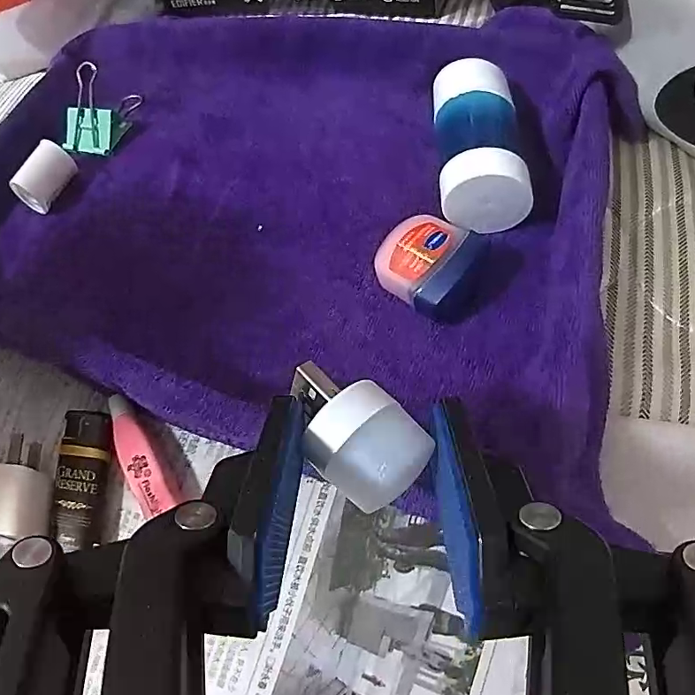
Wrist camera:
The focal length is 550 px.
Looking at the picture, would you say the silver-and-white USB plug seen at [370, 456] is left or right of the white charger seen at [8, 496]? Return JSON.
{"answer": "right"}
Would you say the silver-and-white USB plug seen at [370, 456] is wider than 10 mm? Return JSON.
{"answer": true}
